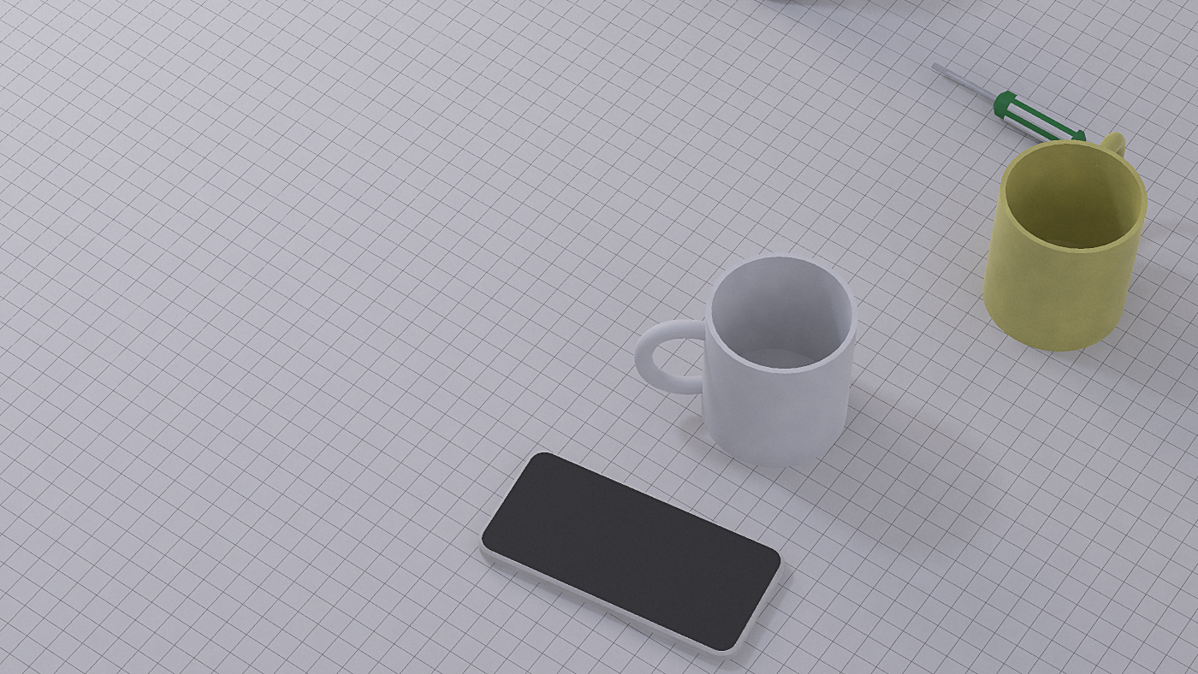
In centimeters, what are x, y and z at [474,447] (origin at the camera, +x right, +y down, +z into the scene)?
(-6.7, 5.9, 159.2)

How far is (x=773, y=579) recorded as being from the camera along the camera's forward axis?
5.031 feet

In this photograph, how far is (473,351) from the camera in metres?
1.631

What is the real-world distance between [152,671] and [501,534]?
192 millimetres

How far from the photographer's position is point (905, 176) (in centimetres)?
170.7

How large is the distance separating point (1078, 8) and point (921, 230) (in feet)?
0.662

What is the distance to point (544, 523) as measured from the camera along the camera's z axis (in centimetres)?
155.4

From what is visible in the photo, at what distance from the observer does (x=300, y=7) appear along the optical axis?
5.855 ft

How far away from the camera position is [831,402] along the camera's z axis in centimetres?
155.6

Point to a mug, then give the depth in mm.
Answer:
(770, 332), 1615 mm

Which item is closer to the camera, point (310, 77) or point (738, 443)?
point (738, 443)

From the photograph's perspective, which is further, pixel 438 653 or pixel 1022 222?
pixel 1022 222

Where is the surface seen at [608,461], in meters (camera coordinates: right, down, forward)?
(0.005, 0.066, 1.587)

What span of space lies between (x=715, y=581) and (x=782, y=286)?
0.542 feet

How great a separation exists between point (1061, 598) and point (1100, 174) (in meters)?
0.241

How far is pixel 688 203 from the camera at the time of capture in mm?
1694

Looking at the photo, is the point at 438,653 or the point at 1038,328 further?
the point at 1038,328

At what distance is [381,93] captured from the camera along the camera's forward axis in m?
1.743
